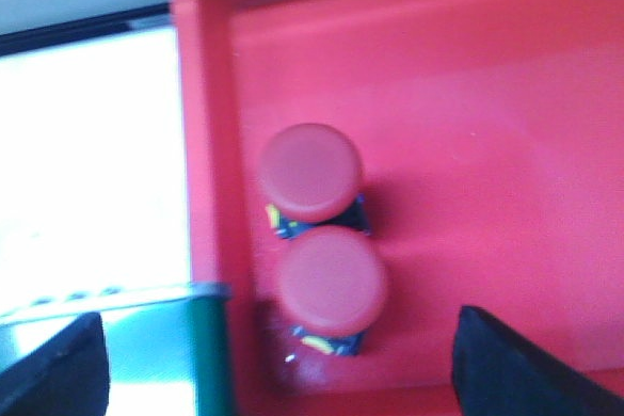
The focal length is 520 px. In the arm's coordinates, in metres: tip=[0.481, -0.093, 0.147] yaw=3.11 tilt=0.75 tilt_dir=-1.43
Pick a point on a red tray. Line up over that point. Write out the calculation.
Red tray: at (470, 80)
Going straight down, the gripper lands at: (337, 382)
Gap right in the picture ≈ 0.076 m
Gap up in the picture ≈ 0.143 m
Picture right, in the arm's axes = (cos(yaw), sin(yaw)) = (cos(3.11), sin(3.11)) = (-1.000, 0.032)
Picture up, in the arm's axes = (-sin(yaw), cos(yaw)) = (-0.032, -1.000)
Move = gap right * picture right + gap up * picture up = 0.076 * (-1.000, 0.032) + 0.143 * (-0.032, -1.000) = (-0.081, -0.141) m
Target = tip + move = (0.481, -0.093) + (-0.081, -0.141) = (0.400, -0.234) m
Length of the move = sqrt((-0.081)^2 + (-0.141)^2) = 0.163 m
Lined up before moving (within 0.02 m)? 0.163 >= 0.02, so no
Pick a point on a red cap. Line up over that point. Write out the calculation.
Red cap: at (309, 170)
Going straight down, the gripper lands at: (337, 382)
Gap right in the picture ≈ 0.000 m
Gap up in the picture ≈ 0.066 m
Picture right, in the arm's axes = (cos(yaw), sin(yaw)) = (cos(3.11), sin(3.11)) = (-1.000, 0.032)
Picture up, in the arm's axes = (-sin(yaw), cos(yaw)) = (-0.032, -1.000)
Move = gap right * picture right + gap up * picture up = 0.000 * (-1.000, 0.032) + 0.066 * (-0.032, -1.000) = (-0.002, -0.066) m
Target = tip + move = (0.481, -0.093) + (-0.002, -0.066) = (0.479, -0.159) m
Length of the move = sqrt((-0.002)^2 + (-0.066)^2) = 0.066 m
Lined up before moving (within 0.02 m)? 0.066 >= 0.02, so no
